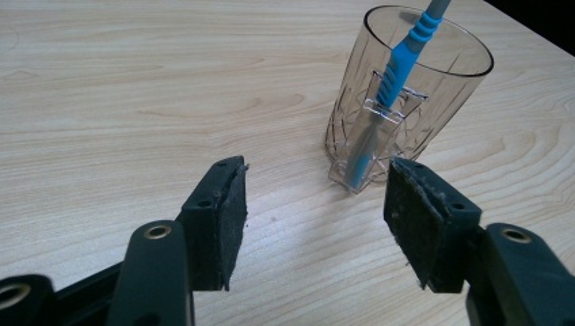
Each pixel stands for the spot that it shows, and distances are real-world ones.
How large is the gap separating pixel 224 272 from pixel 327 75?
0.267m

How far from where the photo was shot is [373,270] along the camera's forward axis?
0.591 feet

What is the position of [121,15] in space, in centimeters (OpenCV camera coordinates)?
(-17.3, -15.4, 30.4)

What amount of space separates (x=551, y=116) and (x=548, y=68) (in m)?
0.143

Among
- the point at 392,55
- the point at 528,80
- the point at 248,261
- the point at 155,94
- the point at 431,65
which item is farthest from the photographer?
the point at 528,80

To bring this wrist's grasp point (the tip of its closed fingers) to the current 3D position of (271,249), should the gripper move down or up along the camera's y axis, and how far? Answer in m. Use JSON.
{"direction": "down", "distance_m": 0.044}

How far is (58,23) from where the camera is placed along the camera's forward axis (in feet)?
0.900

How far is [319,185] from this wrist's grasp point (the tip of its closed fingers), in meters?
0.101

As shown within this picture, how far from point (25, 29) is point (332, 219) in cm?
31.2

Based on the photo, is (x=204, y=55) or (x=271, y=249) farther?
(x=204, y=55)

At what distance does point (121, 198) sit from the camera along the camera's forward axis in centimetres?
17.8

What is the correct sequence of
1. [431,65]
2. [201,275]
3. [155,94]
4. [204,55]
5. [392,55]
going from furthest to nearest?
[204,55] > [155,94] > [431,65] > [392,55] > [201,275]

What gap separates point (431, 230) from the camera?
0.074 metres

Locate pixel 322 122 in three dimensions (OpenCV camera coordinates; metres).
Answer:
(0.030, -0.035, 0.258)

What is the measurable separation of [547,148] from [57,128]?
43.7 centimetres

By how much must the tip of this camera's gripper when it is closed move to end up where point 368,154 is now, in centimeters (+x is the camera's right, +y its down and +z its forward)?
(3.8, -1.3, 5.9)

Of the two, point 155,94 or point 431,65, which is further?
point 155,94

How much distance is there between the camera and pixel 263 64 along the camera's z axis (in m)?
0.297

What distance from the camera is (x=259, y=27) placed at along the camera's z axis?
343 millimetres

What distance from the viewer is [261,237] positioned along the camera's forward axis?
18.0 cm

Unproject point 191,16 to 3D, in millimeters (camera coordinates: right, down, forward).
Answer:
(-108, -164, 329)

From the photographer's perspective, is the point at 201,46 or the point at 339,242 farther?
the point at 201,46

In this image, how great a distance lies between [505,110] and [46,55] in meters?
0.459

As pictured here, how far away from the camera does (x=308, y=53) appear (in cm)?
32.8

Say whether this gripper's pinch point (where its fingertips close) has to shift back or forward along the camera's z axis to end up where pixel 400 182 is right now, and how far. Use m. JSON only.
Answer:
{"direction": "back", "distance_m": 0.023}

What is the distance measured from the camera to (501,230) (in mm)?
64

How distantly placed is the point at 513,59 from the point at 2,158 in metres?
0.585
